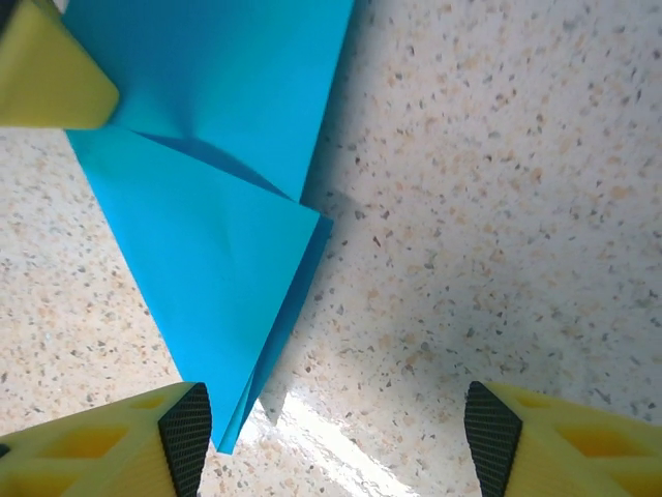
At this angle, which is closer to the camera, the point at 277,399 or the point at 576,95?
the point at 576,95

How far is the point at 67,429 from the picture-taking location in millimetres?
68

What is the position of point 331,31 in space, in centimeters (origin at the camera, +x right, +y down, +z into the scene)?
(0.0, -8.0, 14.6)

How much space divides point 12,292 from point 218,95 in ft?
0.526

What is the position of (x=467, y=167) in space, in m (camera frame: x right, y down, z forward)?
(0.047, -0.030, 0.142)

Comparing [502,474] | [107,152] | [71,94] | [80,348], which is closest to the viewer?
[502,474]

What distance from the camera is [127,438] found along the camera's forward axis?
0.065 m

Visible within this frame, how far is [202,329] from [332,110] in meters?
0.097

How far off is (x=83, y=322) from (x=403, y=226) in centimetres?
15.8

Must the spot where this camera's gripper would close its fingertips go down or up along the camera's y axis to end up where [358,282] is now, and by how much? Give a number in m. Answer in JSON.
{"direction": "up", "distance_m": 0.024}

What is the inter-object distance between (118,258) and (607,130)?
0.202 m

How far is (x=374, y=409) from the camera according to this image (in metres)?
0.144

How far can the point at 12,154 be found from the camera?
0.221 meters

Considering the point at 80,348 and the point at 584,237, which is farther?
the point at 80,348

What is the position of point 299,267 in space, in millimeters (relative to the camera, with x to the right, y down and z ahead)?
(-12, 5, 143)

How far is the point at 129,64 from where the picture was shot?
0.140 metres

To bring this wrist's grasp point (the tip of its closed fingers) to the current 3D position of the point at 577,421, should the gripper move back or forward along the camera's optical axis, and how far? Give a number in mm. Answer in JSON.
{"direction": "back", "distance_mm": 24}

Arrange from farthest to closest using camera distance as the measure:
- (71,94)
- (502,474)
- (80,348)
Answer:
(80,348) > (71,94) > (502,474)

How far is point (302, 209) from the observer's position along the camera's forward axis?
140mm

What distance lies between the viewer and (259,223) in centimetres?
14.2

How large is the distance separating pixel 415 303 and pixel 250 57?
0.108 metres

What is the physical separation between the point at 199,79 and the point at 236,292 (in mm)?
79

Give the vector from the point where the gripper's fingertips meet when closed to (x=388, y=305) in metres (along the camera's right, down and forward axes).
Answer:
(0.019, -0.015, 0.053)

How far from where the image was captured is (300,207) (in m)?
0.140

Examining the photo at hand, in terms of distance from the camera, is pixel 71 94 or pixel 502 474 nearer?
pixel 502 474

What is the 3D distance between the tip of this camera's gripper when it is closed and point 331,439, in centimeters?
6.4

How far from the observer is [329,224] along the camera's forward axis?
0.152 meters
